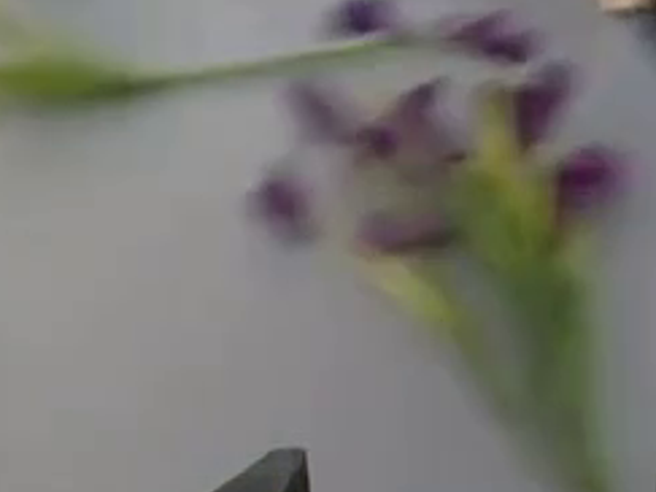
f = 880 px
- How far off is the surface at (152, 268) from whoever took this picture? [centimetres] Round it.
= 34
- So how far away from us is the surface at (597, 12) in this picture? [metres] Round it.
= 0.57
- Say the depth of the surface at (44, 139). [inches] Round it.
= 15
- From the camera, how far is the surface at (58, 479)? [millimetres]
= 260
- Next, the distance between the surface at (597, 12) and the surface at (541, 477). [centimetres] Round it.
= 38
